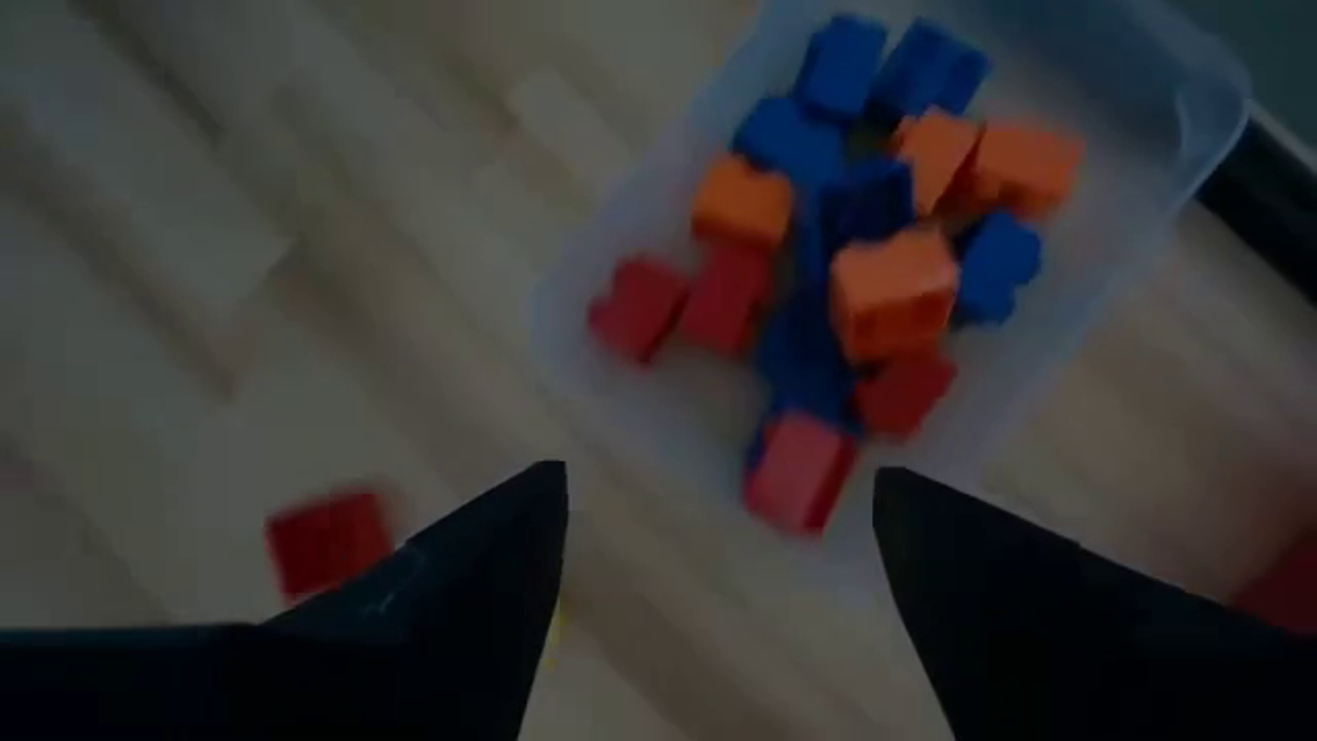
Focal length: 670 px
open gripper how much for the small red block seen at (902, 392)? The small red block seen at (902, 392): about 0.019 m.
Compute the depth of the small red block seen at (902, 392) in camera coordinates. Roughly 0.213 m from the viewpoint.
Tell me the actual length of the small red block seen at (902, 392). 0.030 m.
